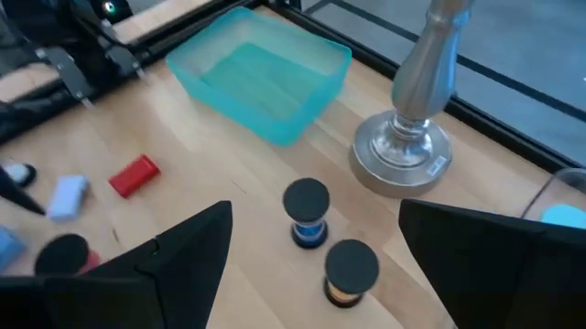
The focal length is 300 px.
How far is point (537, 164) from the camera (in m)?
0.401
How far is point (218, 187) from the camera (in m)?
0.421
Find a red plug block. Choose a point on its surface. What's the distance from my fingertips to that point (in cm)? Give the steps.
Where the fingertips would meet: pixel (321, 214), depth ≈ 10.9 cm
Red plug block: pixel (141, 170), depth ≈ 42.8 cm
Ahead = object depth − fingertip depth = 42.8 − 10.9 = 31.9 cm
Right of the fingertips ≈ -22.8 cm
Down from the fingertips ≈ -0.8 cm
Straight-line distance = √(ahead² + right² + down²) = √(31.9² + (-22.8)² + (-0.8)²) = 39.2 cm
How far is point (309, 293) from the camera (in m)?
0.338
